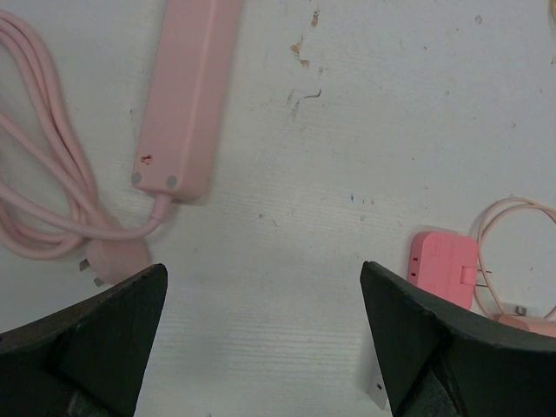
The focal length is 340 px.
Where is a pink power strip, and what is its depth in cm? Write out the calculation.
Pixel: (172, 167)
Opposite edges: (151, 88), (221, 101)
Apparent size = √((221 − 151)² + (101 − 88)²) = 71 px
Physical size ≈ 4.9 cm
Distance = focal length × physical size / apparent size = 340 × 4.9 / 71 = 23.5 cm
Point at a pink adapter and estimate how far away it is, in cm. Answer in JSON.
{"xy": [188, 89], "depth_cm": 22.9}
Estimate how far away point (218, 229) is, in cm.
25.8
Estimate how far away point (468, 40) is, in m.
0.313
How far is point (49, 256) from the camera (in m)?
0.223
